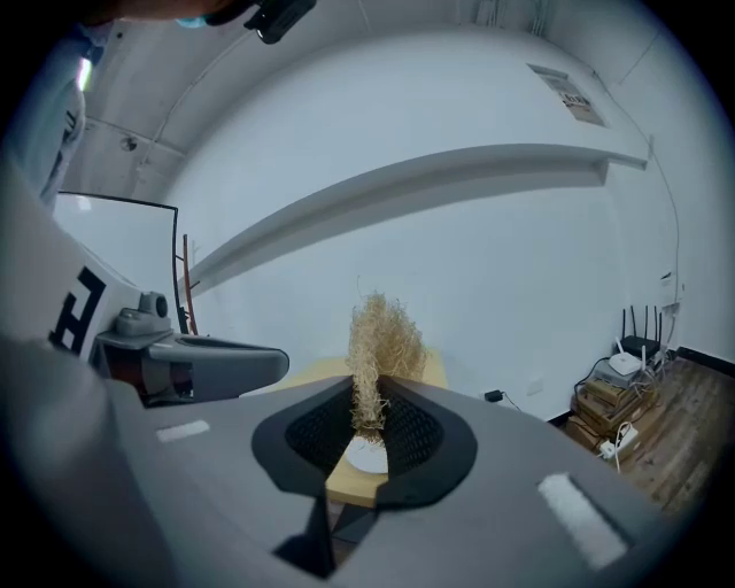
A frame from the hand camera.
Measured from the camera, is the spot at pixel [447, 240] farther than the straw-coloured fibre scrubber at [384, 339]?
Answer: Yep.
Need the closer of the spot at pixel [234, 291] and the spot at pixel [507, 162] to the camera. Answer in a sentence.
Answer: The spot at pixel [507, 162] is nearer the lens.
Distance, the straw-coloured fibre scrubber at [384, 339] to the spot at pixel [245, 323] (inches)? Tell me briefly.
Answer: roughly 49.3 inches
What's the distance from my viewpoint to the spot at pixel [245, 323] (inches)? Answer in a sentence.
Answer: The depth is 40.1 inches.
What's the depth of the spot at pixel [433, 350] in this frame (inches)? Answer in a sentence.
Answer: I'd estimate 25.3 inches.
